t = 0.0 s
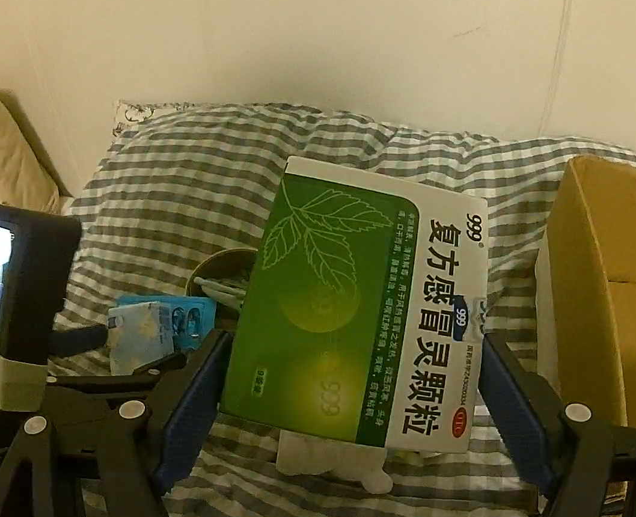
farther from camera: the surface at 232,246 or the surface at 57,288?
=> surface at 232,246
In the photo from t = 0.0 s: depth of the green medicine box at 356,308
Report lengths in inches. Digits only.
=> 4.2
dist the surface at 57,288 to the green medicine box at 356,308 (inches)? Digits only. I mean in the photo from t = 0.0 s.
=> 4.5
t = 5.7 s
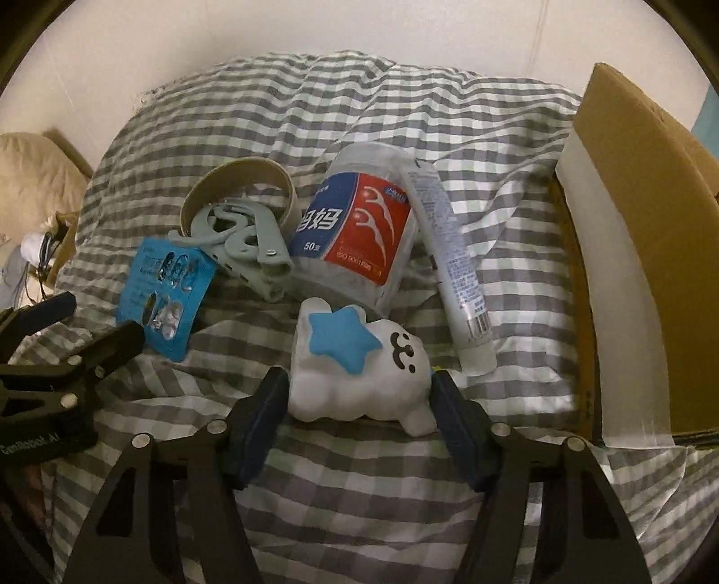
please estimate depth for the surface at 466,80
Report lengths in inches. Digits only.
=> 7.5
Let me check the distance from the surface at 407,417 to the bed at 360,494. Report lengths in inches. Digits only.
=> 1.4
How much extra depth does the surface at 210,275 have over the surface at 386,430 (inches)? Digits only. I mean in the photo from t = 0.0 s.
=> 7.6
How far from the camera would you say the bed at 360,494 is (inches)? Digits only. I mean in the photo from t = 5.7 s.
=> 3.1
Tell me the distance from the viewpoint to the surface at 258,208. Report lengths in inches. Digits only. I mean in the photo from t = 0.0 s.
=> 12.6
